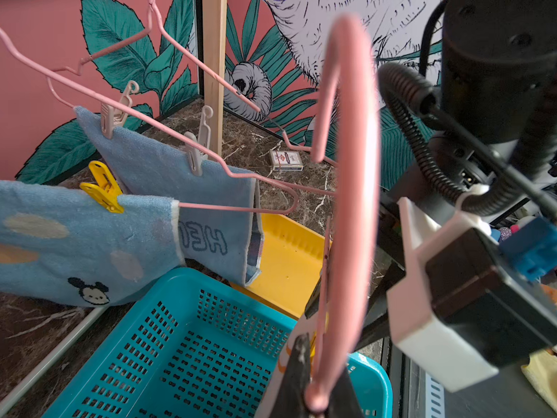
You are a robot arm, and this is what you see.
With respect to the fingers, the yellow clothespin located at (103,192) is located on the left.
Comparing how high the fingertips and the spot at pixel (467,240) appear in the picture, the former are lower.
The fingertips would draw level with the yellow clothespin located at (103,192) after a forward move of 13.6 centimetres.
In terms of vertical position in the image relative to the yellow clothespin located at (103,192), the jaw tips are further down.
